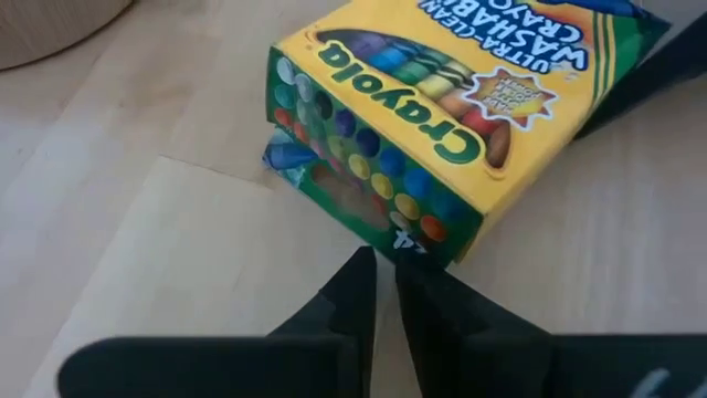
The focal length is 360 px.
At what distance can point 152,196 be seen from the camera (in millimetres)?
122

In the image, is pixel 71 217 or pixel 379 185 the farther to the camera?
pixel 71 217

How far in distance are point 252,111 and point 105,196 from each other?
5.8cm

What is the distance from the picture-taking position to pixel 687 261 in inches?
4.19

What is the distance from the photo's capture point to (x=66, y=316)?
109 millimetres

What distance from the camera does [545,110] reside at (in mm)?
84

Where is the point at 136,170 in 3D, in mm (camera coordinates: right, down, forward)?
(-78, -11, 125)

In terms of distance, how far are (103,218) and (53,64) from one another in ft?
0.25

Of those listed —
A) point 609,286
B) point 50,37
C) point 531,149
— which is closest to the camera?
point 531,149

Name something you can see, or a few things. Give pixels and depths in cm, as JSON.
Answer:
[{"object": "crayon box", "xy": [443, 111], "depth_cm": 8.2}, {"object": "small blue scrap", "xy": [289, 163], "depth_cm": 11.3}]

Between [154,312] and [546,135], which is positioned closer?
[546,135]

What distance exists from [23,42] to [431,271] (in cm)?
17.5

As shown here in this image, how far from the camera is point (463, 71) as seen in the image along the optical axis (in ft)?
0.29

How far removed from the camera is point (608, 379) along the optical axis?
0.04m

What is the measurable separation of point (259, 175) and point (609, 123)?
122 mm

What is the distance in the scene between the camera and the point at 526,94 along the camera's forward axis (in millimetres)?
85

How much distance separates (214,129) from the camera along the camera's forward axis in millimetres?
130

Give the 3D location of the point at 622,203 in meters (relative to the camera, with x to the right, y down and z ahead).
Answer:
(0.085, 0.001, 0.113)
